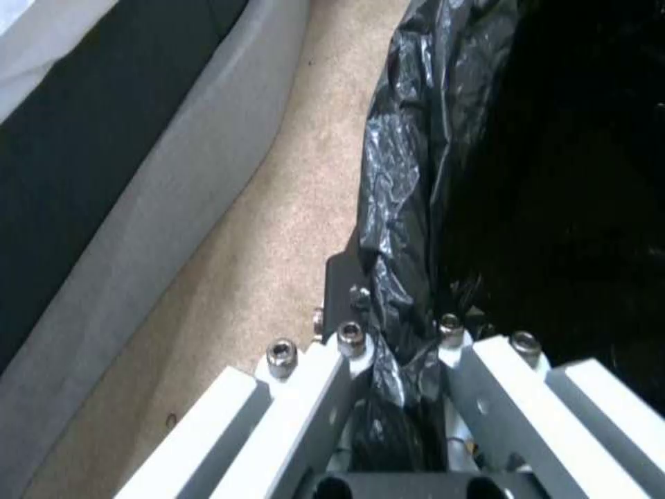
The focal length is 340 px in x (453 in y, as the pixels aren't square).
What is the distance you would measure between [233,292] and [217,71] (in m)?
0.27

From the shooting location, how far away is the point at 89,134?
1.238ft

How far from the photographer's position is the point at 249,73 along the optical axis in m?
0.60

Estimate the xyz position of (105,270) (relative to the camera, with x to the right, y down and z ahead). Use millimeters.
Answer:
(-298, 19, 441)

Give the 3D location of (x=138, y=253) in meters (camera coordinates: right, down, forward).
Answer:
(-0.283, 0.002, 0.493)

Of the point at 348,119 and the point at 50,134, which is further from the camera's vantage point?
the point at 348,119

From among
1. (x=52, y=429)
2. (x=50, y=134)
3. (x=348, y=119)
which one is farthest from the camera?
(x=348, y=119)

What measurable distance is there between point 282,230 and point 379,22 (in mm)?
554

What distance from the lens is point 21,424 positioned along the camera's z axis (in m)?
0.39

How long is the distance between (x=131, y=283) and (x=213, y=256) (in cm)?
12.6

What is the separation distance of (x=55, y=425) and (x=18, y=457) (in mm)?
40

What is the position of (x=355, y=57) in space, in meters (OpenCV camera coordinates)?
(0.056, -0.346, 0.808)

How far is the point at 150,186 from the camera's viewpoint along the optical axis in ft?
1.59

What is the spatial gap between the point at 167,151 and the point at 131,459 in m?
0.32

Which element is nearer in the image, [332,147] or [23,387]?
[23,387]

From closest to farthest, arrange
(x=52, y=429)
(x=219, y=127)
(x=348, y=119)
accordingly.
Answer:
(x=52, y=429) < (x=219, y=127) < (x=348, y=119)

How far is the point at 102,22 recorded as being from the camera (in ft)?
1.20

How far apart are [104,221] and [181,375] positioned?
179 millimetres

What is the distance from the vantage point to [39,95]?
31.9 cm

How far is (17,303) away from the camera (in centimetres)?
33.7

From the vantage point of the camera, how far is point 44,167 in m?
0.34

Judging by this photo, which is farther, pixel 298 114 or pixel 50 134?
pixel 298 114

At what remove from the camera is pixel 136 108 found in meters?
0.43
